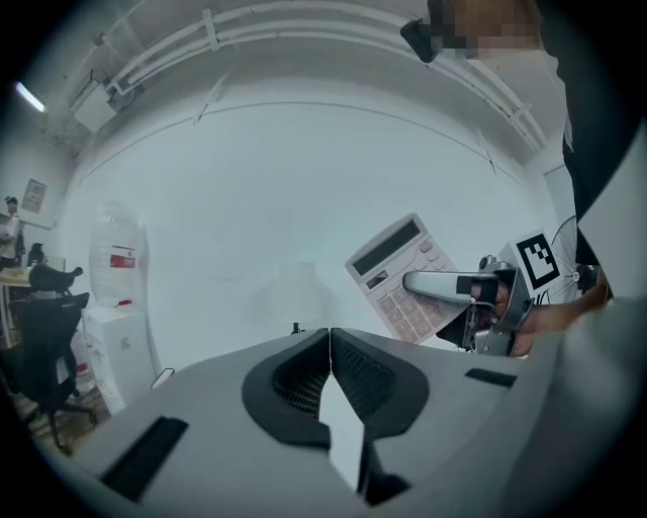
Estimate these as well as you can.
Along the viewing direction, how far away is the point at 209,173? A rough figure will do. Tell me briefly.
It's about 622 mm away.
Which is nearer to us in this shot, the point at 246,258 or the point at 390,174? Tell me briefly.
It's the point at 246,258.
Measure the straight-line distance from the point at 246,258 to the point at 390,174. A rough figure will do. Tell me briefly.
approx 823 mm
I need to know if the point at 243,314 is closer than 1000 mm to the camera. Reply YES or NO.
YES
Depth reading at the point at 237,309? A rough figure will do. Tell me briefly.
Somewhere near 558 mm.
